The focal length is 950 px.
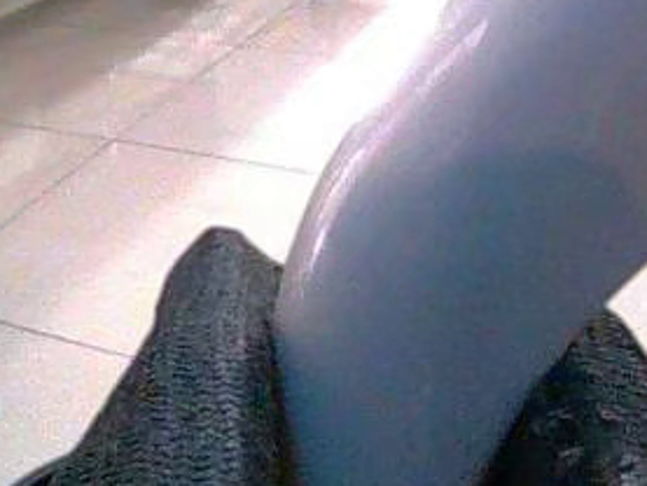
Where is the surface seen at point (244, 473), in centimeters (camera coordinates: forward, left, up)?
(6.2, 0.5, -1.5)

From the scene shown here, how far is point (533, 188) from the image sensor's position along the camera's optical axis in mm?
63

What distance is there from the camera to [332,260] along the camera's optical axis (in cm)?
7.3

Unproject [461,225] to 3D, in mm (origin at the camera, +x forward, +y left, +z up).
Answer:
(65, -9, 1)

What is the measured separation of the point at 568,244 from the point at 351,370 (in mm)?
18

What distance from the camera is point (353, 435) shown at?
72 millimetres

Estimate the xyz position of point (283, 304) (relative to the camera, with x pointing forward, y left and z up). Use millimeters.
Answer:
(80, 3, -5)

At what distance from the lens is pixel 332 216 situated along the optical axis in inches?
2.92

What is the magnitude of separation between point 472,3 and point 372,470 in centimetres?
3.6

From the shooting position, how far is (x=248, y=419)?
0.067 m

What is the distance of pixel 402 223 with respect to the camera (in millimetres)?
66

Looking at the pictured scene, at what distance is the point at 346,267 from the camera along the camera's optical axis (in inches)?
2.80

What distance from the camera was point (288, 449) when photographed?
0.250ft

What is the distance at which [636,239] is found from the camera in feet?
0.222
